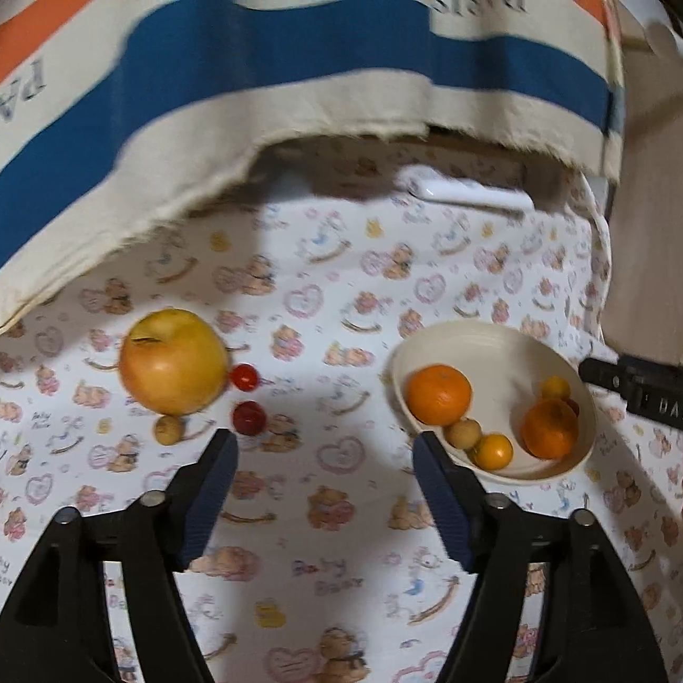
How wide does the small dark red fruit at x=249, y=418 measure? (Unit: centimetres) Just the number. 2.6
How much distance separates the camera from the cream plate? (Unit: centimetres) Just the number. 29.4
closer one? the large yellow-orange apple / the patterned cloth at x=325, y=577 patterned cloth
Quick check: how far is the small dark red fruit at x=249, y=418 from the large yellow-orange apple at x=173, y=359? (Unit: centimetres) Just the number. 7.2
